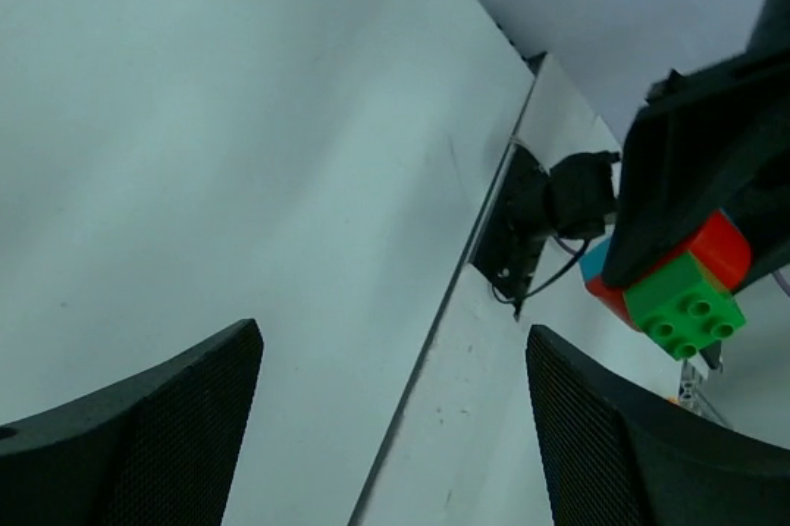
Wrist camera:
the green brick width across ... 3.3 cm
